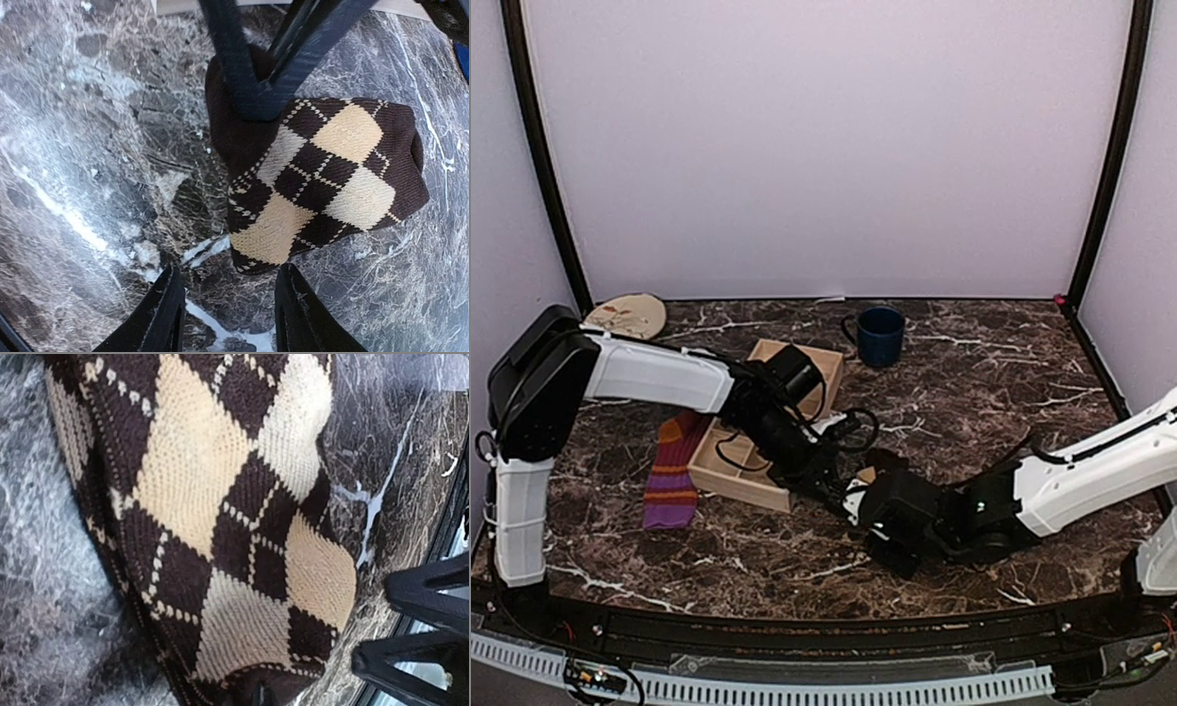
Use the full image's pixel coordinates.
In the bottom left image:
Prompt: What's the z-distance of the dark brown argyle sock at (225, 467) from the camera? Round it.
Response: 3 inches

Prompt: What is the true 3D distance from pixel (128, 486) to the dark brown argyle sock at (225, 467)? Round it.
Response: 1 inch

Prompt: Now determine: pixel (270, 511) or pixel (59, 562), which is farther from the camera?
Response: Pixel (270, 511)

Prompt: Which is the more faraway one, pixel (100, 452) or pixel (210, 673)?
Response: Pixel (210, 673)

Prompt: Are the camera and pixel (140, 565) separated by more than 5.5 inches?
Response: No

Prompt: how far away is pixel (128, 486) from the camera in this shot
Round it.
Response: 3 inches

